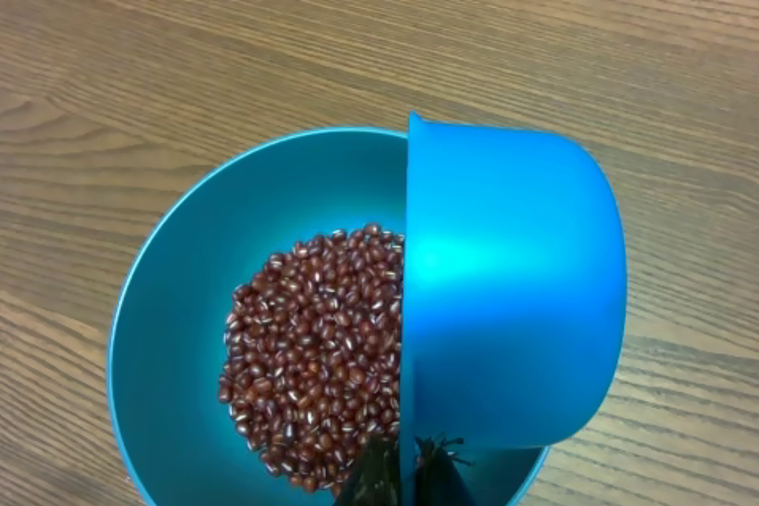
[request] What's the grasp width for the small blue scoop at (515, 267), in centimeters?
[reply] 4.4 centimeters
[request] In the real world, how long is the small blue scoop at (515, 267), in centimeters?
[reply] 7.0 centimeters
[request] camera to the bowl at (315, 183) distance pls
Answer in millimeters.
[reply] 228 millimeters
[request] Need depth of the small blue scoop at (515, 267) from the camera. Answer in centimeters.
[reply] 9.7 centimeters
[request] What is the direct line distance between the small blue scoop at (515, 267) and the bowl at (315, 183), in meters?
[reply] 0.152 meters
